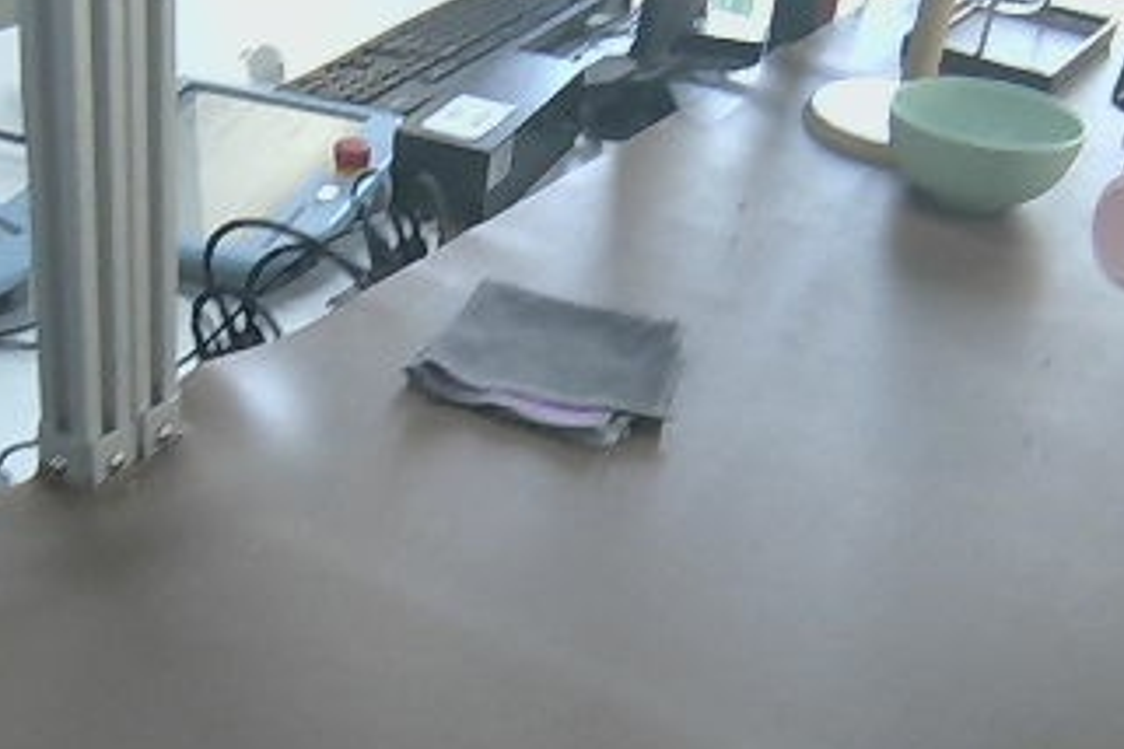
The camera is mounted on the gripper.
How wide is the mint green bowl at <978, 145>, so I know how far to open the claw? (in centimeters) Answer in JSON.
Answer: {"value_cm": 11.2}
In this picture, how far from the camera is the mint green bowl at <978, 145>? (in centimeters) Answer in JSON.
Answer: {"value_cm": 100.1}
